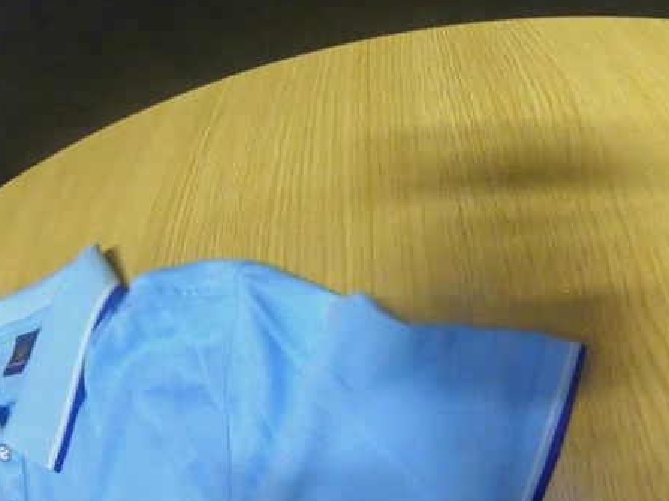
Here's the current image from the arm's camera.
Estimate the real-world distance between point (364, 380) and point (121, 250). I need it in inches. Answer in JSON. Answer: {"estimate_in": 7.0}
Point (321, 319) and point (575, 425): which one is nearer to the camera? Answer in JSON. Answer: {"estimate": "point (575, 425)"}
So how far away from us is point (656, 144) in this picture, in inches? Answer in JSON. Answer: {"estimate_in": 7.3}
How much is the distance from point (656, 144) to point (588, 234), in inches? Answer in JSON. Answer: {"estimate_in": 2.9}
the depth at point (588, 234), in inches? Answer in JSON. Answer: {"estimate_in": 6.7}
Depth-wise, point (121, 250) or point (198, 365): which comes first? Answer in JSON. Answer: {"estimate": "point (198, 365)"}
